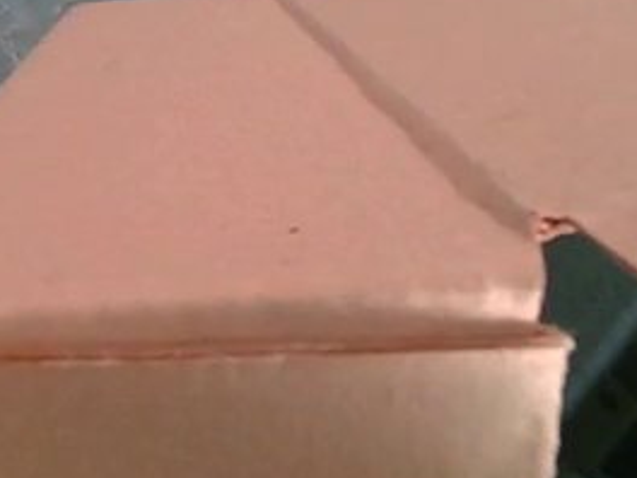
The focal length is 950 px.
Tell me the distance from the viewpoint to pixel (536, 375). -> The camera is 0.050 m from pixel (536, 375).
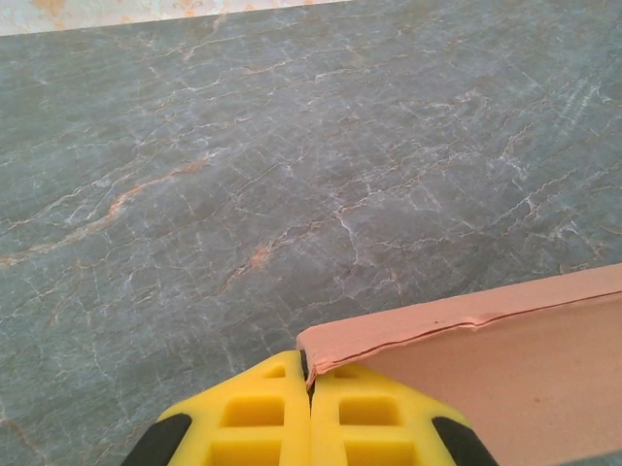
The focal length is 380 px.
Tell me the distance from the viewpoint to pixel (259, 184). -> The camera is 0.284 m from pixel (259, 184).
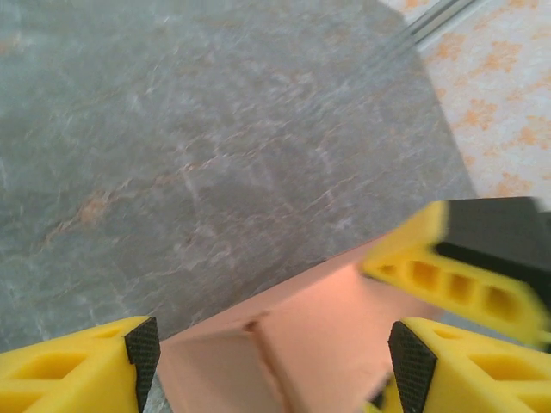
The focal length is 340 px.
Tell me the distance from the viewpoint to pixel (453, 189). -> The camera is 0.489 m from pixel (453, 189).
